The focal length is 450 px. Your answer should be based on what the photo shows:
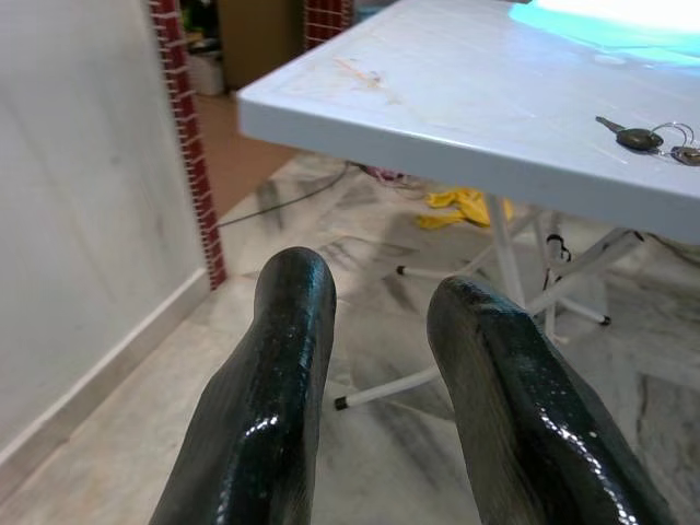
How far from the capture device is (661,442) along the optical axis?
961mm

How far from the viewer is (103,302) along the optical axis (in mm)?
904

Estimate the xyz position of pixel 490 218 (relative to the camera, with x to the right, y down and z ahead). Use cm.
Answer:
(21.5, -7.3, 69.6)

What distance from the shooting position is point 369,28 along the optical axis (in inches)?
26.83

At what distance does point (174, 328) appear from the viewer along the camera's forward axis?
1.109m

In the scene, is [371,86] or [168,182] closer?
[371,86]

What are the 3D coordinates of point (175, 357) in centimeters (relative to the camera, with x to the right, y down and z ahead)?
(-42.1, 21.8, 104.7)

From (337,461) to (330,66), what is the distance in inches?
28.43

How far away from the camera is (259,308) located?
0.275 feet

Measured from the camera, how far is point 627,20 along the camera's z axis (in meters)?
0.859

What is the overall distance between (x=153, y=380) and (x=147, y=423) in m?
0.108

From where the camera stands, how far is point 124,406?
946mm

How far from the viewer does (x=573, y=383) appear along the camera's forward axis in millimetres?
64

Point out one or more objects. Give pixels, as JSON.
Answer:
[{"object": "yellow cloth", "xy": [466, 206]}]

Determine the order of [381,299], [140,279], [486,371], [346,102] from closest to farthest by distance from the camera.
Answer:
1. [486,371]
2. [346,102]
3. [140,279]
4. [381,299]

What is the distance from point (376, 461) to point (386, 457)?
22 millimetres

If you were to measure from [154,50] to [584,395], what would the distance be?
1005mm

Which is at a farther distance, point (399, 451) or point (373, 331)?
point (373, 331)
